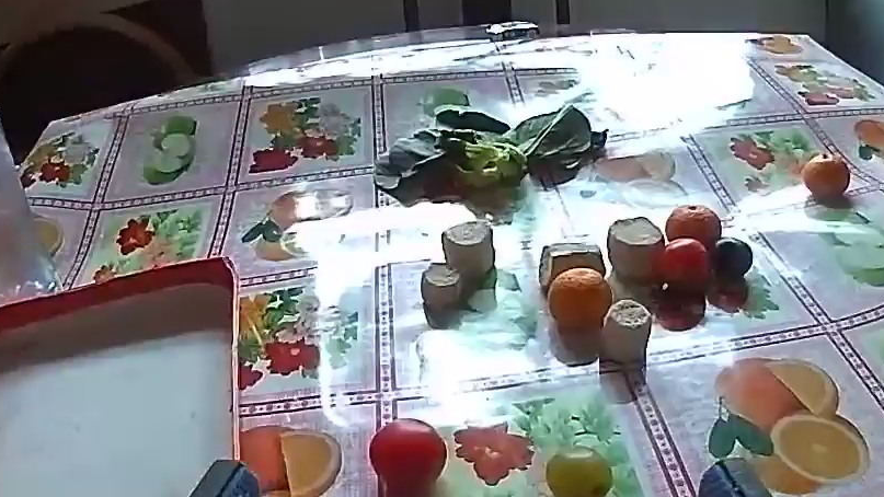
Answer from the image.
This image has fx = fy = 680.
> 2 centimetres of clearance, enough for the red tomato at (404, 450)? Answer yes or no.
No
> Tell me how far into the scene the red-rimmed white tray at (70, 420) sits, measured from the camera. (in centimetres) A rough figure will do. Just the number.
32
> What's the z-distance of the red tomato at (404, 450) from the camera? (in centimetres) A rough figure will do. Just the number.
27
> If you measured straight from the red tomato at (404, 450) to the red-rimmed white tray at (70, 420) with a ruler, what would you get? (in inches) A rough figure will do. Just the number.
8
